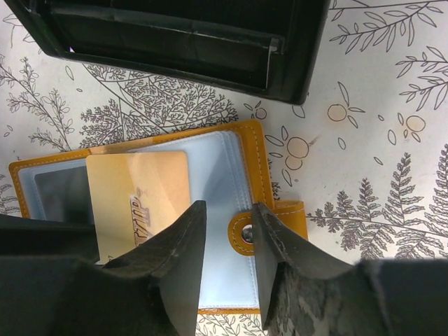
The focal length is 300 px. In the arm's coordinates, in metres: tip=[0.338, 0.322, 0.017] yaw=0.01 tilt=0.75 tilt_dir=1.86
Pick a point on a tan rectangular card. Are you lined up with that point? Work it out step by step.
Tan rectangular card: at (139, 192)
Where the gripper would land, going straight down: (231, 206)
Gap right in the image ~ -0.048 m
Gap up in the image ~ 0.006 m
Image right, in the arm's axes = (cos(yaw), sin(yaw)) = (cos(0.01), sin(0.01)) = (1.000, 0.010)
Image up, in the arm's axes = (-sin(yaw), cos(yaw)) = (-0.010, 1.000)
Move = gap right * image right + gap up * image up = -0.048 * (1.000, 0.010) + 0.006 * (-0.010, 1.000) = (-0.048, 0.006) m
Goal = tip + move = (0.338, 0.322) + (-0.048, 0.006) = (0.290, 0.328) m
Distance to move = sqrt((-0.048)**2 + 0.006**2) = 0.048 m
Lined up (within 0.02 m)? 0.048 >= 0.02, so no
